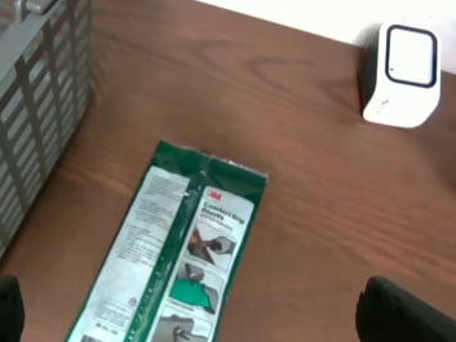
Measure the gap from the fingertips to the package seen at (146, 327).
Around 344 mm, I'd say.
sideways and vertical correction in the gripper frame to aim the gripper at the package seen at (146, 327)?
The gripper should go 40 mm to the left and 262 mm down.
